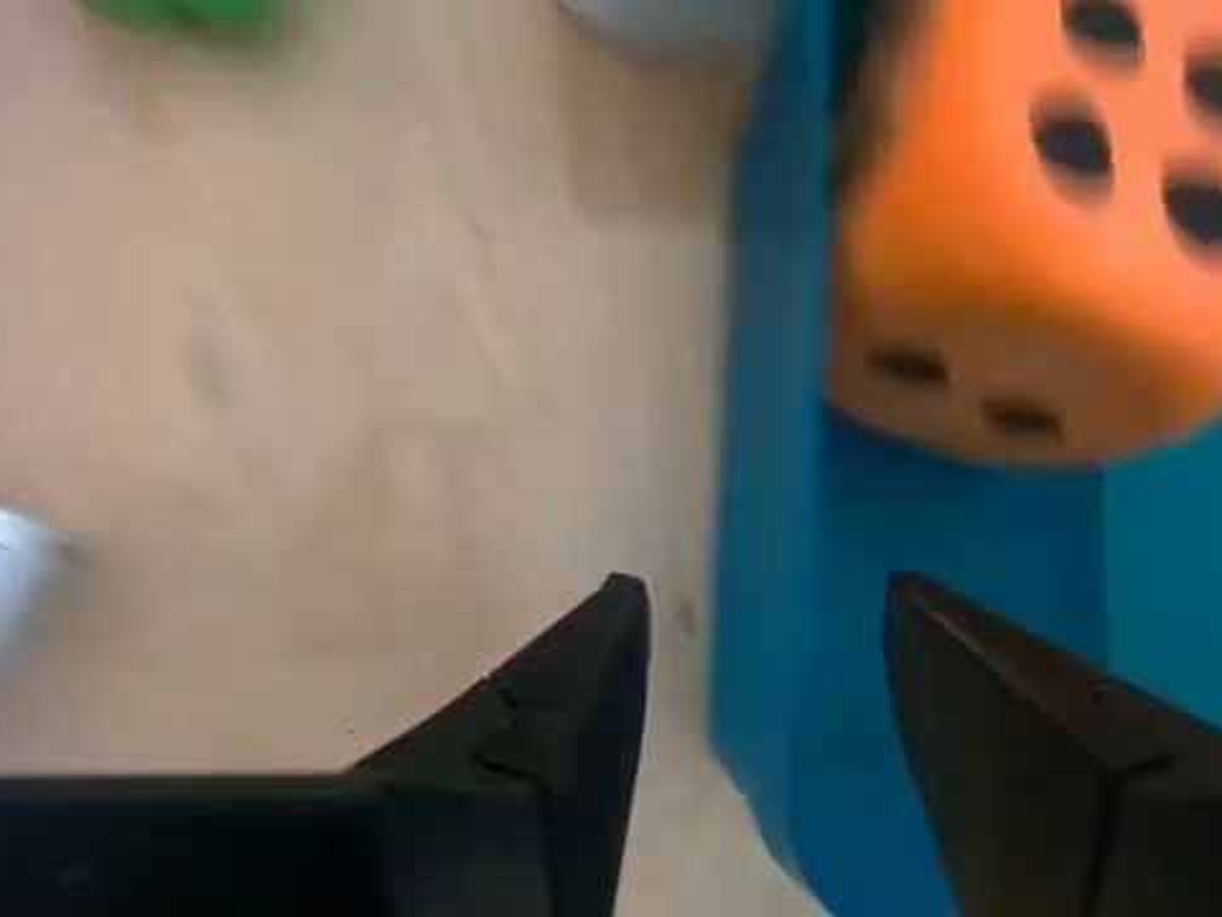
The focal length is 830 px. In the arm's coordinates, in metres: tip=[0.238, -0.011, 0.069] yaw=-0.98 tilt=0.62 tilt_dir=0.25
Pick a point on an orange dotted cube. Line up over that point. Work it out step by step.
Orange dotted cube: at (1083, 202)
Where the gripper would land: (653, 622)
Error right in the picture ≈ 0.047 m
Error up in the picture ≈ 0.060 m
Picture right, in the arm's axes = (cos(yaw), sin(yaw)) = (cos(-0.98), sin(-0.98)) = (0.557, -0.830)
Picture up, in the arm's axes = (-sin(yaw), cos(yaw)) = (0.830, 0.557)
Move = error right × picture right + error up × picture up = 0.047 × (0.557, -0.830) + 0.060 × (0.830, 0.557) = (0.076, -0.006) m
Target = tip + move = (0.238, -0.011) + (0.076, -0.006) = (0.314, -0.017) m
Length of the move = √(0.076² + (-0.006)²) = 0.076 m
Lined up before moving (within 0.02 m)? 0.076 ≥ 0.02, so no
